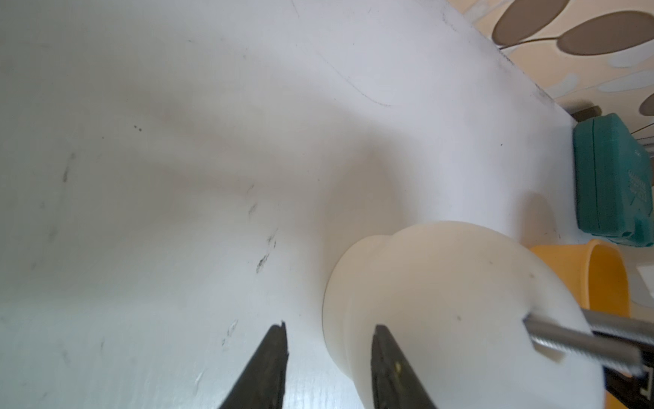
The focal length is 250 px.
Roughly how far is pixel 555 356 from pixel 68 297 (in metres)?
0.191

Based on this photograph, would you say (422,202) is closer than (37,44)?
No

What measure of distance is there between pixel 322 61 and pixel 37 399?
21.8 cm

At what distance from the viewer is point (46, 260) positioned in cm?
10.6

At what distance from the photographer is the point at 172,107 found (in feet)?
0.431

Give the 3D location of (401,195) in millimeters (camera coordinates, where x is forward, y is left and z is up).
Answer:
(214, -63, 7)

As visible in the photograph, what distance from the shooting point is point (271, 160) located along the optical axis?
0.516 ft

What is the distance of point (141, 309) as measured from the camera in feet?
0.398

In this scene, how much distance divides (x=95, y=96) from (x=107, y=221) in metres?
0.054

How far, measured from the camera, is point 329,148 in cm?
18.0

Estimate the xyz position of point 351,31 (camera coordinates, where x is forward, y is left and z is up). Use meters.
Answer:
(0.197, -0.020, 0.130)

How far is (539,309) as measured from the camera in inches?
3.70

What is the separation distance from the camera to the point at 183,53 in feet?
0.444

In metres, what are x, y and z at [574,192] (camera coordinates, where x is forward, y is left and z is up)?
(0.432, -0.430, 0.020)

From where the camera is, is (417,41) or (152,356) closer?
(152,356)

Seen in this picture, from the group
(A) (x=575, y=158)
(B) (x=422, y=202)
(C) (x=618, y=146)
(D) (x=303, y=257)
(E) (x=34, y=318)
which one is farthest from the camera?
(A) (x=575, y=158)

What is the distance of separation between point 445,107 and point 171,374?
291 mm

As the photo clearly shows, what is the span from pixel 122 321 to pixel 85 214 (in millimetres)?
48

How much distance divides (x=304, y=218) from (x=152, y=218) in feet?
0.270

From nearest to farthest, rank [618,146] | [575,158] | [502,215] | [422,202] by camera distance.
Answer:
1. [422,202]
2. [502,215]
3. [618,146]
4. [575,158]

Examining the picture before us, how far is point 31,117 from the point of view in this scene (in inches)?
4.15

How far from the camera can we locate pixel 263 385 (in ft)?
0.222

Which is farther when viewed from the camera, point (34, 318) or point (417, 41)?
point (417, 41)
